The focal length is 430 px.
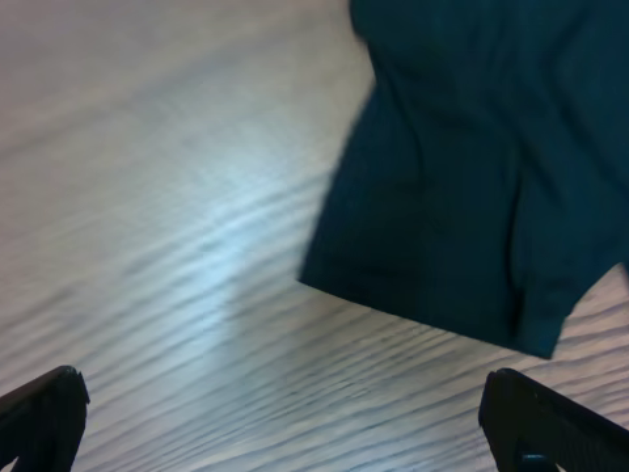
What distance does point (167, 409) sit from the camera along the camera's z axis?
0.233m

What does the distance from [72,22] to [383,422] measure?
0.940 feet

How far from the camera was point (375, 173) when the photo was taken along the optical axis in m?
0.238

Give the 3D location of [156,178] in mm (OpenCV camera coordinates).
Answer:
(-89, -32, 233)

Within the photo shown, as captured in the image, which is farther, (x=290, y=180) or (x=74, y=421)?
(x=290, y=180)

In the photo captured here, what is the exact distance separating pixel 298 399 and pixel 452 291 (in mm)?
104

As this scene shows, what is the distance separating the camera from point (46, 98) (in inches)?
9.10

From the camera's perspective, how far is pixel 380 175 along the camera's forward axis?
0.238 meters

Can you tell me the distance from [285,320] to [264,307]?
14 millimetres

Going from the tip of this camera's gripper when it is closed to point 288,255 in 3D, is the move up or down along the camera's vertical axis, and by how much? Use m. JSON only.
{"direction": "up", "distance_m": 0.024}

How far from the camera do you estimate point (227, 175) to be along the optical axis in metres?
0.235

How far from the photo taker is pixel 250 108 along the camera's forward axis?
0.773 feet

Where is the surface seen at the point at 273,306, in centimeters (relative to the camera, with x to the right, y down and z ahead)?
(-2.3, 3.9, 23.6)

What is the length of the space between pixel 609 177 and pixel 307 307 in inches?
7.11

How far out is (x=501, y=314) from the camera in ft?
0.790

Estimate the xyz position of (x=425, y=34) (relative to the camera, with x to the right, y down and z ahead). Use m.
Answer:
(0.060, -0.110, 0.235)

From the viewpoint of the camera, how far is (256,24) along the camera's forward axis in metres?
0.236

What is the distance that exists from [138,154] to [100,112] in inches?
1.30

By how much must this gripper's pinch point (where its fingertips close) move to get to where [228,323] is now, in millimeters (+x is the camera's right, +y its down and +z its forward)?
(-41, 14, 140)

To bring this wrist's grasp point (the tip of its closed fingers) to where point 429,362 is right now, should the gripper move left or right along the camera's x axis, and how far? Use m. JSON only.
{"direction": "right", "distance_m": 0.070}

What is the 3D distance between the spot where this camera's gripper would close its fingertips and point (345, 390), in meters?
0.153

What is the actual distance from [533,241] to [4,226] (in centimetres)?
29.8

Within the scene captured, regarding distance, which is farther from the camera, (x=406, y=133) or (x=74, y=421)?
(x=406, y=133)

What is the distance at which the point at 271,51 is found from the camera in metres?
0.236

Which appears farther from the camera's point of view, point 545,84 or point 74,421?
point 545,84
